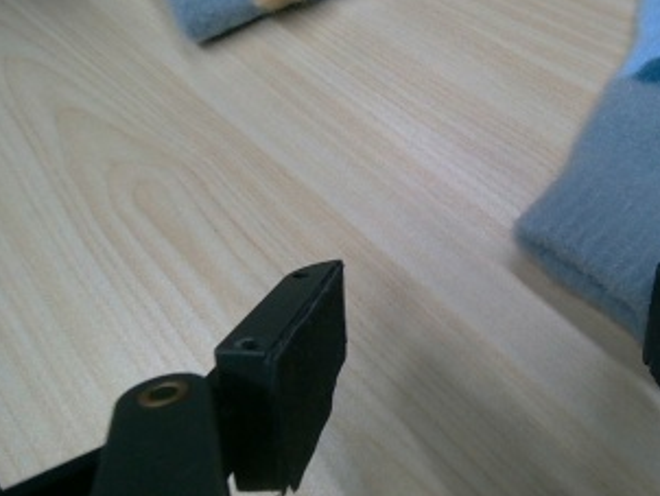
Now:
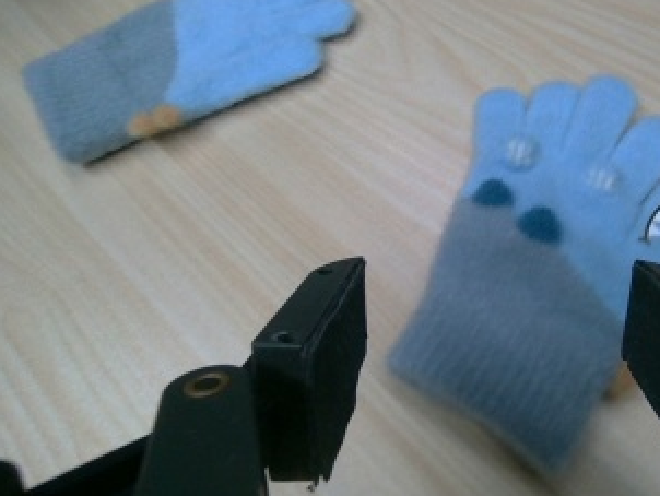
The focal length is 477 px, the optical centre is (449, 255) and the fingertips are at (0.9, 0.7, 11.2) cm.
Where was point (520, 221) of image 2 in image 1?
out of view
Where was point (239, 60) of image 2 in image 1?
out of view
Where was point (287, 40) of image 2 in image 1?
out of view
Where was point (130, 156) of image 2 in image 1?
[249, 35]
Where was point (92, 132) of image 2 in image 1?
[217, 1]
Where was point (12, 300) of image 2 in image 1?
[140, 174]
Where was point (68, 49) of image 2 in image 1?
out of view
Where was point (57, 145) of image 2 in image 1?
[180, 14]
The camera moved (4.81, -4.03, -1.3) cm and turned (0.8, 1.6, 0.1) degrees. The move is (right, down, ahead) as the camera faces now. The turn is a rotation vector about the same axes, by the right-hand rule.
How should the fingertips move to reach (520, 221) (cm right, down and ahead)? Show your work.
In image 1: out of view, so can't triangulate
Depth by eye ≈ 16.0 cm
Right of the camera = (x - centre x) * depth / focal length = (520 - 449) * 16.0 / 477 = 2.4 cm
Down from the camera = (y - centre y) * depth / focal length = (221 - 255) * 16.0 / 477 = -1.1 cm
Offset = (right, down, depth) - fingertips = (2.4, -1.1, 16.0) - (0.9, 0.7, 11.2) = (1.5, -1.8, 4.8) cm
Is that point where the fingertips would close? no
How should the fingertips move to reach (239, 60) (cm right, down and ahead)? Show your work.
In image 1: out of view, so can't triangulate
Depth by eye ≈ 19.3 cm
Right of the camera ≈ -8.6 cm
Down from the camera ≈ -8.0 cm
Offset = (right, down, depth) - fingertips = (-8.6, -8.0, 19.3) - (0.9, 0.7, 11.2) = (-9.5, -8.7, 8.1) cm
Is that point where the fingertips would close? no
